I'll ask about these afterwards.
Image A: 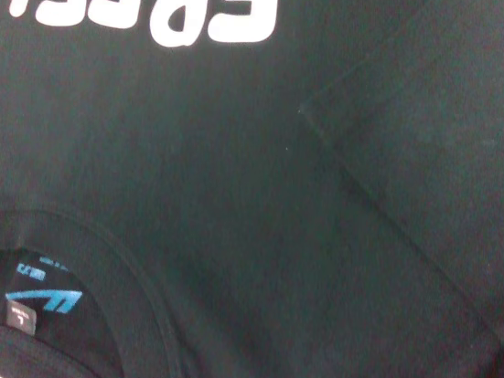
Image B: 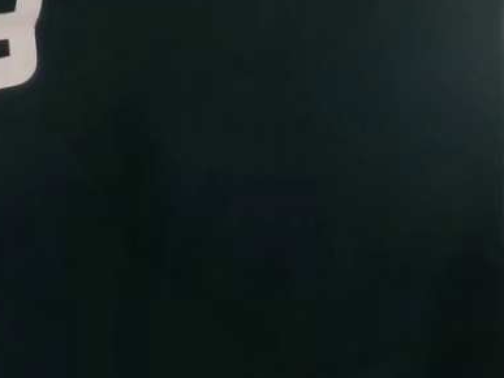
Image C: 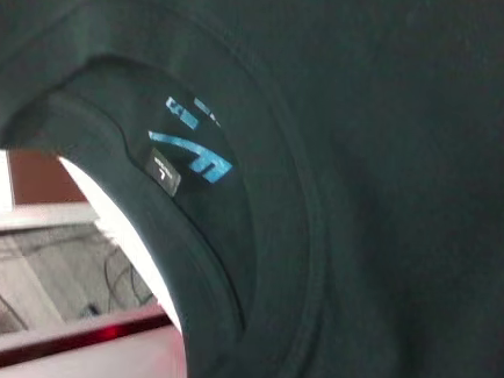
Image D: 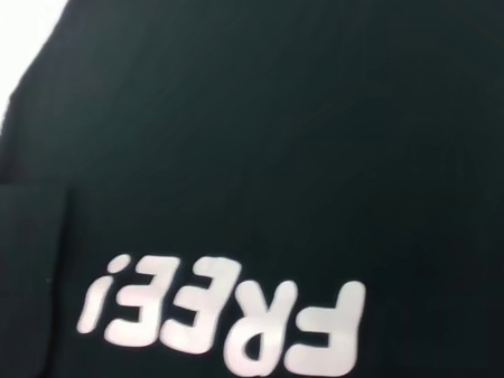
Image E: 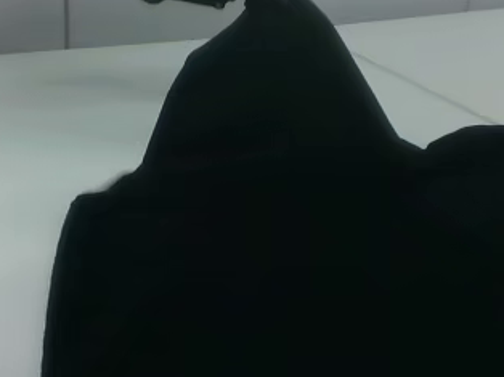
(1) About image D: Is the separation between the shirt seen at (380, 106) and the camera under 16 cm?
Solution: no
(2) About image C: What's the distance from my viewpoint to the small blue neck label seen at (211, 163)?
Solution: 27.1 cm
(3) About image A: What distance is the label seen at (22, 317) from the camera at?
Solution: 26.7 cm
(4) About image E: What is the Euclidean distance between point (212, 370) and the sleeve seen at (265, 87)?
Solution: 21.9 cm
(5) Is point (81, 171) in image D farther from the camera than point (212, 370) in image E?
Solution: yes
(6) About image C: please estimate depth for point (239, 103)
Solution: 25.8 cm
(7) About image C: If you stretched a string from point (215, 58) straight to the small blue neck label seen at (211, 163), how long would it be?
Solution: 3.9 cm
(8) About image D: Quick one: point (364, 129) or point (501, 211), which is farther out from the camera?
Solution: point (364, 129)
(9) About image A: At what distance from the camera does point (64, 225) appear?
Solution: 27.4 cm
